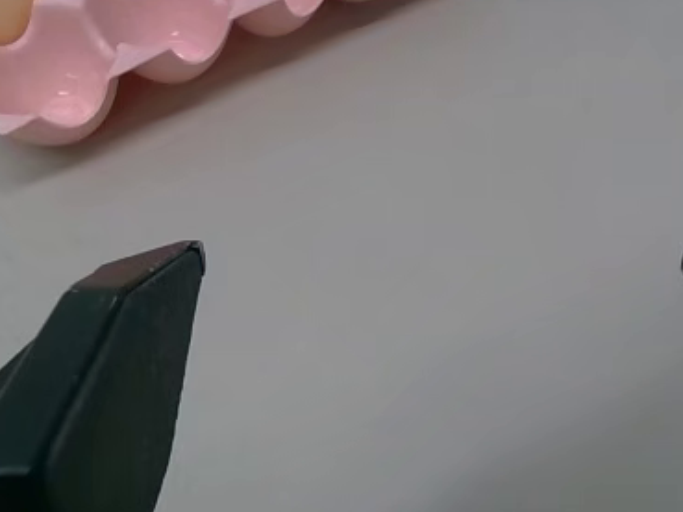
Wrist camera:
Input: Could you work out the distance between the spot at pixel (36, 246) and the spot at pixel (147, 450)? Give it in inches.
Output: 6.4 inches
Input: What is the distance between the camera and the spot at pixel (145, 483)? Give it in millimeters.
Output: 80 millimeters
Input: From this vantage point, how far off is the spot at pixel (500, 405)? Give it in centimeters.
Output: 18.7 centimeters
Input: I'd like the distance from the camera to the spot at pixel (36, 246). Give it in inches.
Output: 8.8 inches
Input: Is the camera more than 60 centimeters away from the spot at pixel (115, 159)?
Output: No
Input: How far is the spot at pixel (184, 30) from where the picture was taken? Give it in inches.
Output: 10.3 inches
